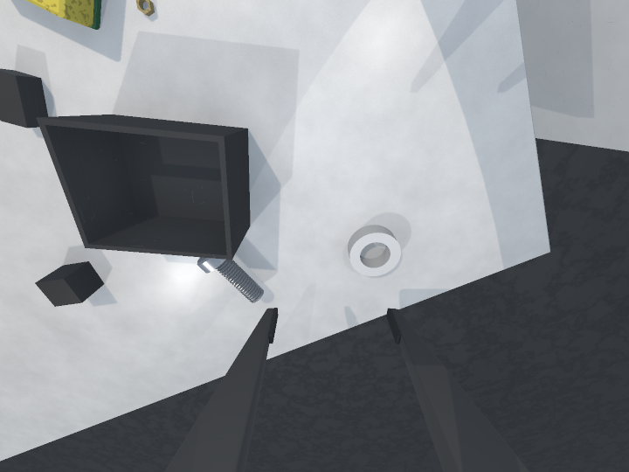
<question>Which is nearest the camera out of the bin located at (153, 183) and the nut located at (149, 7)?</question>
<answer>The nut</answer>
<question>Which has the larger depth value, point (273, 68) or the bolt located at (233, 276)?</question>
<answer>The bolt located at (233, 276)</answer>
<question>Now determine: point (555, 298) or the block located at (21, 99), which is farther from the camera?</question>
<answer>Point (555, 298)</answer>
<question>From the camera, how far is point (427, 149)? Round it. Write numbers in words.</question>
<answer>Twenty-three centimetres</answer>
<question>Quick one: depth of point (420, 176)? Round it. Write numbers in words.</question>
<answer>Twenty-five centimetres</answer>
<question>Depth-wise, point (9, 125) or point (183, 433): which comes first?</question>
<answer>Point (9, 125)</answer>
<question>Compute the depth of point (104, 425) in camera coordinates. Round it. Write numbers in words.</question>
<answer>One hundred seventy-seven centimetres</answer>
